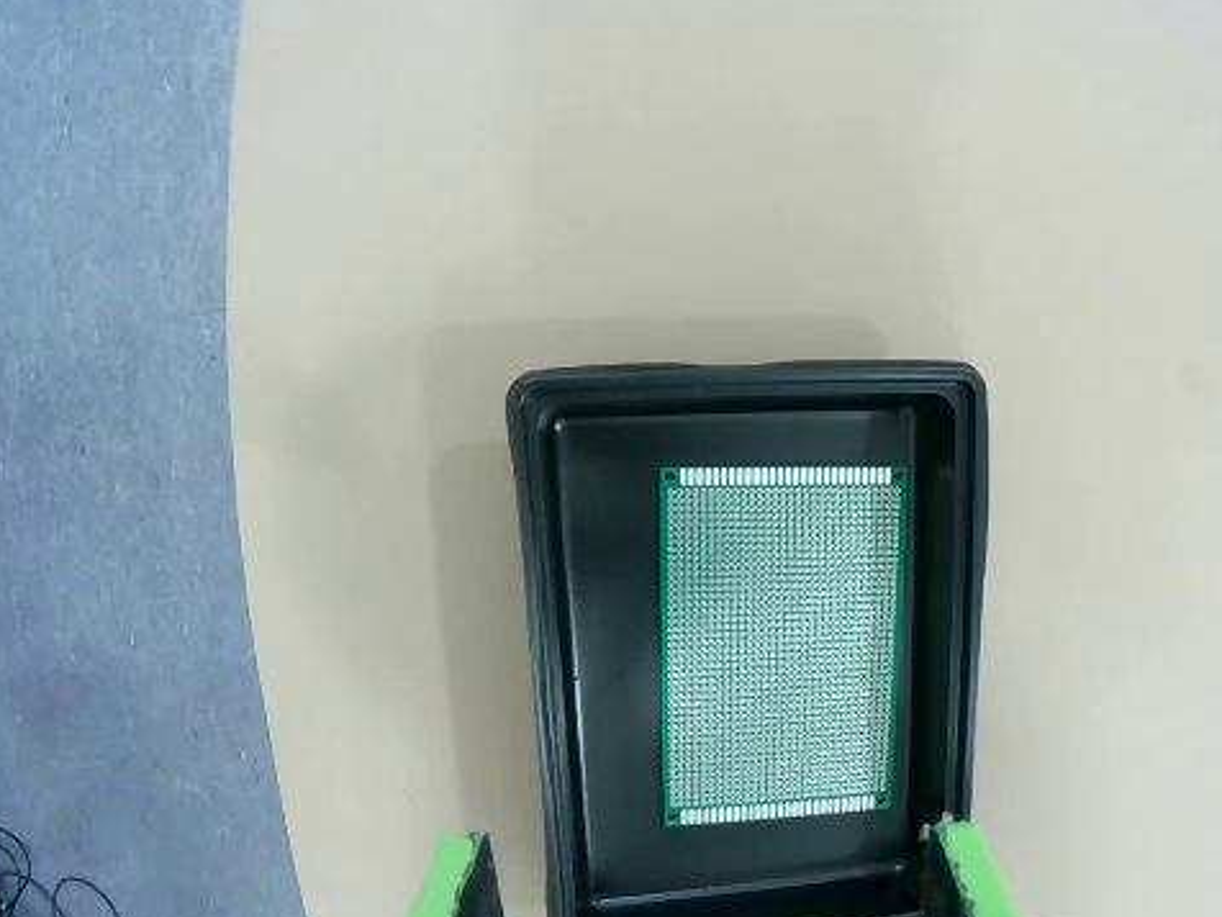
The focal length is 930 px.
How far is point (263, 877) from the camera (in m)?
1.18
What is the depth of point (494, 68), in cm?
24.9
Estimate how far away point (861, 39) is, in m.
0.27
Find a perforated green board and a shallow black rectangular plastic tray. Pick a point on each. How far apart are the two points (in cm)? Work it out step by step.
Perforated green board: pixel (781, 561), depth ≈ 29.1 cm
Shallow black rectangular plastic tray: pixel (645, 897), depth ≈ 30.6 cm
Gap in the image plane ≈ 12.4 cm
Depth gap = 30.6 - 29.1 = 1.5 cm
Distance = sqrt(gap in the image plane^2 + depth gap^2) = sqrt(12.4^2 + 1.5^2) = 12.5 cm
